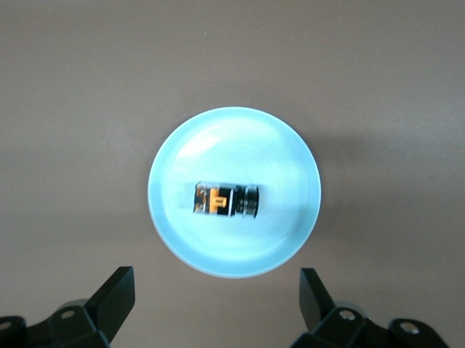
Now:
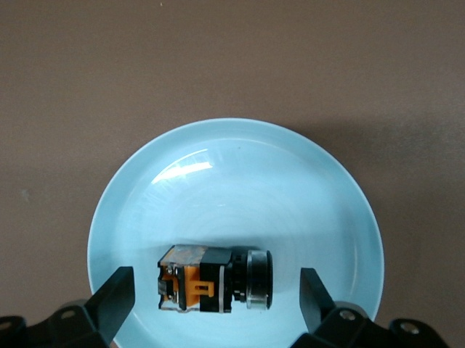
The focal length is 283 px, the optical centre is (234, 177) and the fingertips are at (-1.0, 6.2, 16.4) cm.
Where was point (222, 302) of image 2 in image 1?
[230, 210]
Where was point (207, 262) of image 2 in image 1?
[223, 187]
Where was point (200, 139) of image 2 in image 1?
[222, 118]
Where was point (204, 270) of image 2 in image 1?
[221, 191]
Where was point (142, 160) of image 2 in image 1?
[185, 128]
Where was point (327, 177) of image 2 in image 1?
[294, 148]
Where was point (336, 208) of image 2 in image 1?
[298, 167]
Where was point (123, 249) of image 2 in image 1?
[169, 182]
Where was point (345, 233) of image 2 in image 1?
[302, 181]
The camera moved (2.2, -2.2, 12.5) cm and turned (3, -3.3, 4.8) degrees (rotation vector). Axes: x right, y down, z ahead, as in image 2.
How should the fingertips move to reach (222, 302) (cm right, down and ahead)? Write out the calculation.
In image 1: (230, 210)
Lens distortion: small
Without the rotation = (230, 210) rotated by (-3, 3.3, -4.8) degrees = (250, 225)
Disparity in y = 225 - 302 = -77 px
Pixels from centre = 225 - 177 = 48 px
Depth = (focal length · move down - pixels from centre · move ahead) / disparity = (283 · (-2.2) - 48 · 12.5) / (-77) = (-622.6 - 600) / (-77) = -1222.6 / (-77) = 15.9 cm
Right of the camera = (x - centre x) · depth / focal length = (222 - 234) · 15.9 / 283 = -0.7 cm
Down from the camera = (y - centre y) · depth / focal length = (302 - 177) · 15.9 / 283 = 7.0 cm
From the fingertips = (right, down, depth) - fingertips = (-0.7, 7.0, 15.9) - (-1.0, 6.2, 16.4) = (0.3, 0.8, -0.5) cm
Between the fingers? yes
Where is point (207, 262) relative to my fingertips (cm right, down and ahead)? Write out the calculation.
In image 1: (223, 187)
Lens distortion: small
Without the rotation = (223, 187) rotated by (-3, 3.3, -4.8) degrees = (241, 202)
Disparity in y = 202 - 262 = -60 px
Pixels from centre = 202 - 177 = 25 px
Depth = (focal length · move down - pixels from centre · move ahead) / disparity = (283 · (-2.2) - 25 · 12.5) / (-60) = (-622.6 - 312.5) / (-60) = -935.1 / (-60) = 15.6 cm
Right of the camera = (x - centre x) · depth / focal length = (207 - 234) · 15.6 / 283 = -1.5 cm
Down from the camera = (y - centre y) · depth / focal length = (262 - 177) · 15.6 / 283 = 4.7 cm
From the fingertips = (right, down, depth) - fingertips = (-1.5, 4.7, 15.6) - (-1.0, 6.2, 16.4) = (-0.5, -1.5, -0.8) cm
Between the fingers? maybe
